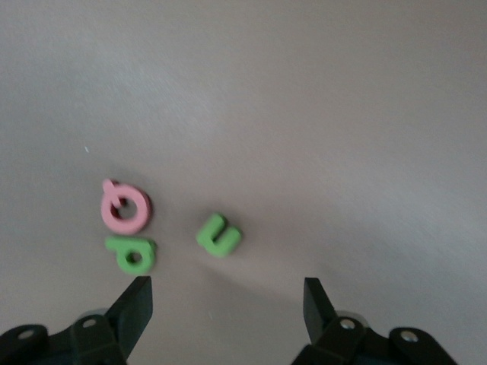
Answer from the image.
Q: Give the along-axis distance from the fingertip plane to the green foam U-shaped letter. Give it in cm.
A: Approximately 4.6 cm.
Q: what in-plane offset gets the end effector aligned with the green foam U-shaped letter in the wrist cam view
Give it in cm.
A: Just 0.8 cm to the left and 2.3 cm up.
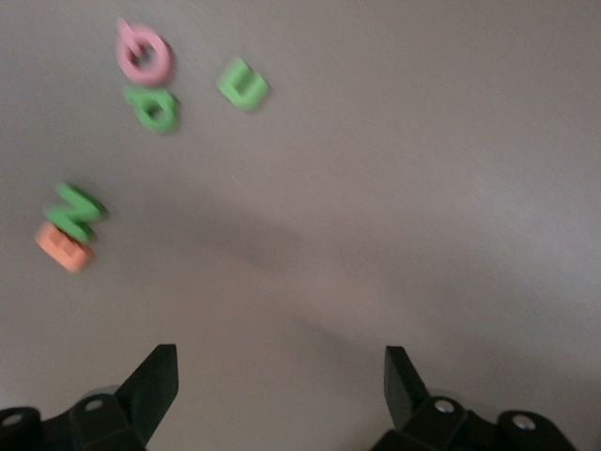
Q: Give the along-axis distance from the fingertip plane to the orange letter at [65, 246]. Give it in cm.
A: Approximately 9.9 cm.
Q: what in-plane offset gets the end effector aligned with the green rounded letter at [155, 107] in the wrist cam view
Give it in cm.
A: Just 8.8 cm to the left and 13.6 cm up.
